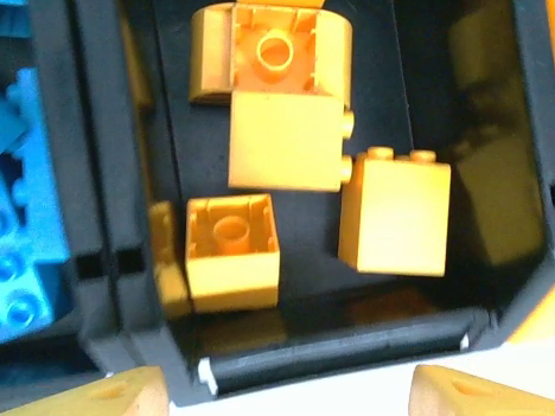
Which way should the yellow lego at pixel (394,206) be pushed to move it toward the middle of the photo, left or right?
Left
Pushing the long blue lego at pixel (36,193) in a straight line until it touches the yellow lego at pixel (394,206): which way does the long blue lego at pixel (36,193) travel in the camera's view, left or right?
Right
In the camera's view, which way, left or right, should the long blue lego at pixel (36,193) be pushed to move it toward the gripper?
Right
